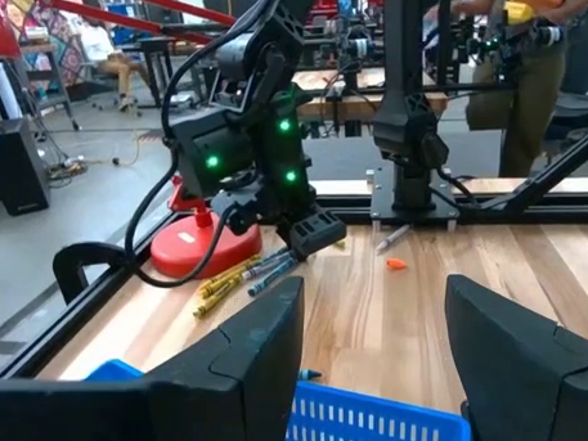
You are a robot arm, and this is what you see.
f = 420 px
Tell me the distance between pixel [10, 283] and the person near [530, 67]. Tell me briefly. ~2.66 metres
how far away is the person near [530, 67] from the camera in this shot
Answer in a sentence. The person near [530, 67] sits about 1.42 metres away.
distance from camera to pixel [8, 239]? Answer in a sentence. It's 2.84 metres away.
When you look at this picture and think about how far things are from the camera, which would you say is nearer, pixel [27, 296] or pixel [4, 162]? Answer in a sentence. It's pixel [27, 296].
